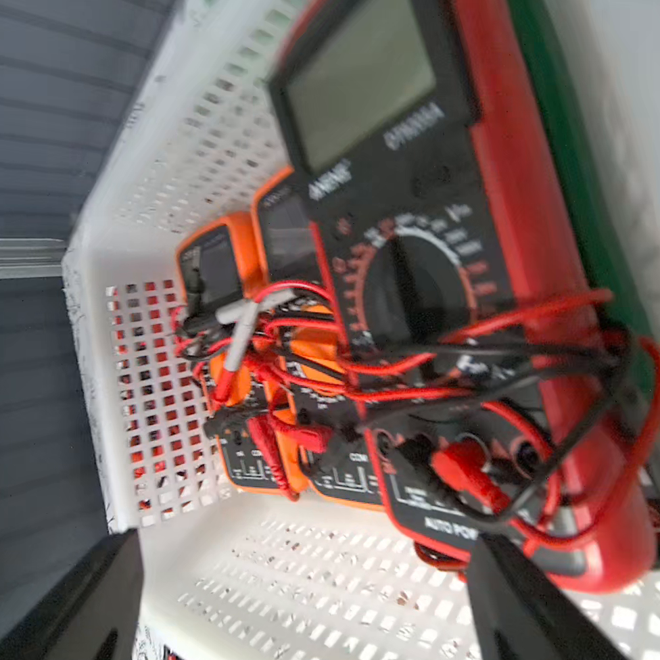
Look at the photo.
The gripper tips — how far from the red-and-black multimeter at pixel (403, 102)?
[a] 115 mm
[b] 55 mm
[a] 115 mm
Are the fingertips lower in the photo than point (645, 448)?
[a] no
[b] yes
[b] yes
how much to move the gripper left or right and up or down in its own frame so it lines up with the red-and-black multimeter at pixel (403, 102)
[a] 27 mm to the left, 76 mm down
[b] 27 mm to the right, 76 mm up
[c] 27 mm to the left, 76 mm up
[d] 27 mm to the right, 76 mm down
[b] 27 mm to the right, 76 mm up
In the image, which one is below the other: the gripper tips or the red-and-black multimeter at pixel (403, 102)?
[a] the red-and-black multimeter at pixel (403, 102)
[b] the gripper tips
[b] the gripper tips
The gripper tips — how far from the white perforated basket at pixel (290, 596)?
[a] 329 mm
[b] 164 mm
[b] 164 mm
